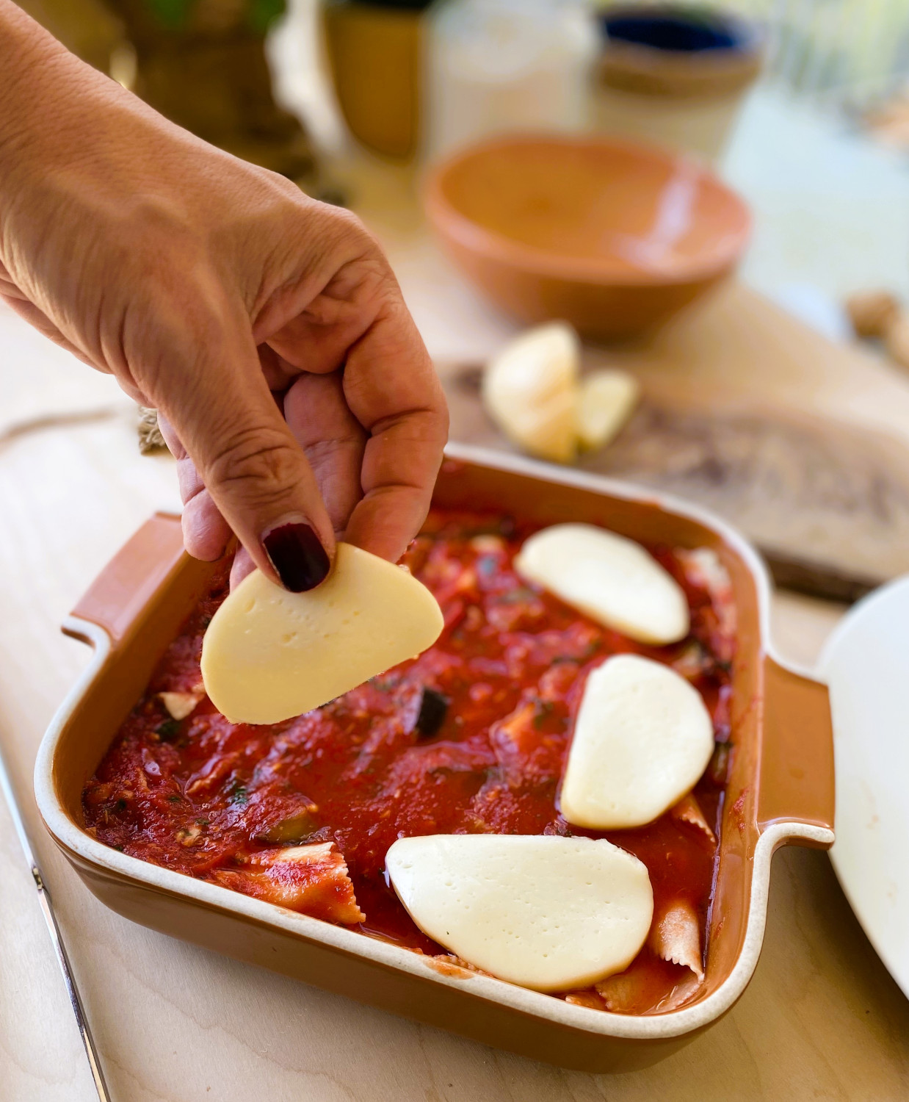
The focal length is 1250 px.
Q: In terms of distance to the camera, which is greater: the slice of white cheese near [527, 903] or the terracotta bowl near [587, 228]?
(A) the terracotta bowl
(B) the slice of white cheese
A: A
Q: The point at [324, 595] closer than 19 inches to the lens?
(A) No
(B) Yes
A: B
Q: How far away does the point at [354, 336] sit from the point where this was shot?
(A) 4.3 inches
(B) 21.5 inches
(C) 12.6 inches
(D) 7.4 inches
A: C
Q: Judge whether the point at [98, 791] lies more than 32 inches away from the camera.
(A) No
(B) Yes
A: A
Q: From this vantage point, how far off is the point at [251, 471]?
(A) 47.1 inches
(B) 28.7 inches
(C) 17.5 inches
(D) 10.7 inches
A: D
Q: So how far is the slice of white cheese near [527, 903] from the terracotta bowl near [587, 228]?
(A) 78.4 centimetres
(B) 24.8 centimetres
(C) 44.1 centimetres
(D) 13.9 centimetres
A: C
